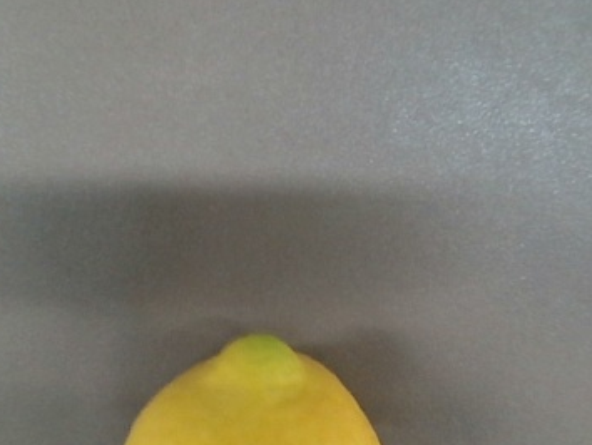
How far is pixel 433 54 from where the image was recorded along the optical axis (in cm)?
15.2

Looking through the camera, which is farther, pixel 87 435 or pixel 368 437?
pixel 87 435

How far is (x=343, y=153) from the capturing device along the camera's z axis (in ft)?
0.508

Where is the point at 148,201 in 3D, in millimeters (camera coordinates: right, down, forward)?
(-36, -5, 160)

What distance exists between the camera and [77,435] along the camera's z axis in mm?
165

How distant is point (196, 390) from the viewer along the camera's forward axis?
5.38 inches

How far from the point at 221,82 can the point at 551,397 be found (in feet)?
0.361

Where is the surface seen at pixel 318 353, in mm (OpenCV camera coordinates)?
(6, 33, 159)

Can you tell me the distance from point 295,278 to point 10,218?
0.073m

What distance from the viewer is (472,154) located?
0.500ft

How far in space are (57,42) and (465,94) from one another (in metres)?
0.098

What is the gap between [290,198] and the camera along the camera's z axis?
0.157 meters

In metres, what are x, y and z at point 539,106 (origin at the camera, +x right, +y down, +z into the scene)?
(0.056, -0.027, 0.150)

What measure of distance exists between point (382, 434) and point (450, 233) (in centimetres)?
5.3

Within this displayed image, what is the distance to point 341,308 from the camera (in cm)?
15.7

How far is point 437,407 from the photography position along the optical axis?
157 millimetres

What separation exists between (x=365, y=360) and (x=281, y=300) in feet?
0.083

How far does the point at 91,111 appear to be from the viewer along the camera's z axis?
159 millimetres

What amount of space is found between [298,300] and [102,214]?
53 millimetres

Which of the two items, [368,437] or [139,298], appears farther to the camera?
[139,298]
